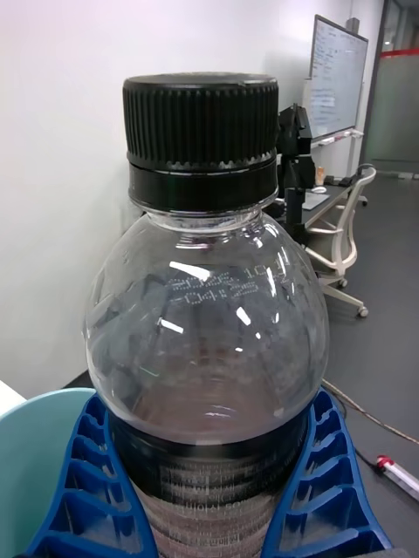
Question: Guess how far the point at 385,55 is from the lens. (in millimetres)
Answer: 5346 mm.

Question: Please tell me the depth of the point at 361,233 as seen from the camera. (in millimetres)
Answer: 3614 mm.

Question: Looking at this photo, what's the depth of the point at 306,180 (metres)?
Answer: 0.636 m.

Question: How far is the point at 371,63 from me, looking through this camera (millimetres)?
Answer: 5170 mm.

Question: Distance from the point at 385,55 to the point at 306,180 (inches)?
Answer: 251.1 in.

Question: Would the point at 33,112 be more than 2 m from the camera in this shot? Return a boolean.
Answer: False

